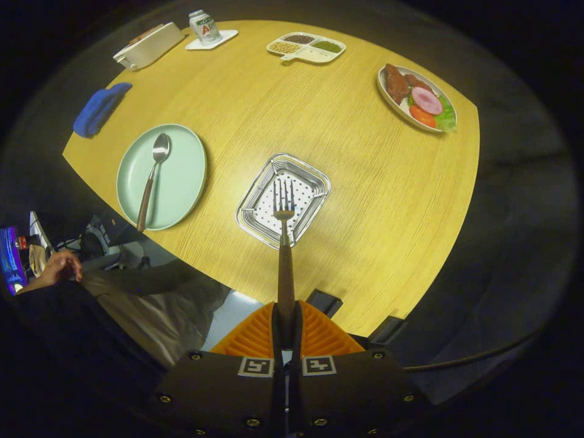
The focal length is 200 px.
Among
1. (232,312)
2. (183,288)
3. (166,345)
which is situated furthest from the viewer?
(232,312)

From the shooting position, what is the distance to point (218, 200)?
312mm

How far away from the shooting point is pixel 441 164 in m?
0.295

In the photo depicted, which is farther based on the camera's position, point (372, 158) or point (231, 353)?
point (372, 158)

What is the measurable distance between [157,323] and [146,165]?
0.375m

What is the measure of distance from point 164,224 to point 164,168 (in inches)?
4.71

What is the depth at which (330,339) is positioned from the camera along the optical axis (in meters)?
0.086

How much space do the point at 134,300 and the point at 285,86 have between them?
59.1 cm

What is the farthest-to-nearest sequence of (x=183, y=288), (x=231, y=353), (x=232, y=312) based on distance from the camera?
(x=232, y=312)
(x=183, y=288)
(x=231, y=353)

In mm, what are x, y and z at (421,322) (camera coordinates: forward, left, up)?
(324, -303, -264)

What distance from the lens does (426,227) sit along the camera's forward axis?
0.990ft

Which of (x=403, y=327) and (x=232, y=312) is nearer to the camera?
(x=403, y=327)

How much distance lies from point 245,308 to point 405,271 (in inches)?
41.79

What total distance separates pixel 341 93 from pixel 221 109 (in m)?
0.227

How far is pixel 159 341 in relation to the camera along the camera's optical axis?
253 millimetres

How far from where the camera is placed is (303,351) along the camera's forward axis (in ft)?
0.248

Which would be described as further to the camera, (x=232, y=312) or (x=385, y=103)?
(x=232, y=312)

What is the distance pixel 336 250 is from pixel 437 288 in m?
0.269

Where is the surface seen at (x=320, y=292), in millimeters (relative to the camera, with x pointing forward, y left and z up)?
(295, -46, -133)

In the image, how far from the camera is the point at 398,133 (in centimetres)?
29.6

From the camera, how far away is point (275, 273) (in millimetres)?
315

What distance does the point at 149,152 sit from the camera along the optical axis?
296mm

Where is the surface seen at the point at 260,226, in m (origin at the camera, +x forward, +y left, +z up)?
(0.285, 0.045, -0.012)
